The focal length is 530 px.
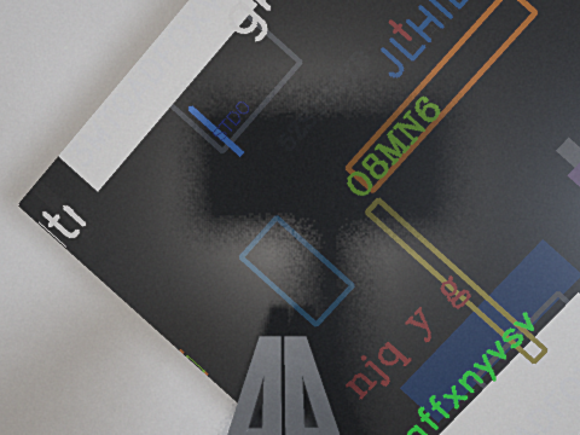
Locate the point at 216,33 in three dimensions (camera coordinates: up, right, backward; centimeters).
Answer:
(4.6, -1.8, -13.1)

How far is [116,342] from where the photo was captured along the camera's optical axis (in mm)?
162

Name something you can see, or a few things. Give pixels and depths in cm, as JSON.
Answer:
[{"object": "book", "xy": [393, 206], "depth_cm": 13.2}]

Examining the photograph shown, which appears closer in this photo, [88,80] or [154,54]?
[154,54]

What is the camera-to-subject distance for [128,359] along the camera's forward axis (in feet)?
0.532

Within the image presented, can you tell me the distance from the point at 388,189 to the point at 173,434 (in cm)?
10.1

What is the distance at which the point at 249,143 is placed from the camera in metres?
0.133

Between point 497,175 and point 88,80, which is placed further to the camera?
point 88,80

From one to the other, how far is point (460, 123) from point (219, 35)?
6.3 cm

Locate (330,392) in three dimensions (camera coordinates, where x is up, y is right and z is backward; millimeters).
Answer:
(-45, 10, -136)

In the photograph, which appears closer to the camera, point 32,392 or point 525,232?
point 525,232

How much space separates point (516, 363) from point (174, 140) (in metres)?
0.102

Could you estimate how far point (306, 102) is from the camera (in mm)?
132

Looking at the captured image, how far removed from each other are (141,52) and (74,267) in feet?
0.224

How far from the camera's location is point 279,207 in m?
0.133

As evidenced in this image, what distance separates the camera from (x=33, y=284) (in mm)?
162

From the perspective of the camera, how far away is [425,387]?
135 mm

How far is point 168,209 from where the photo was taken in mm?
134
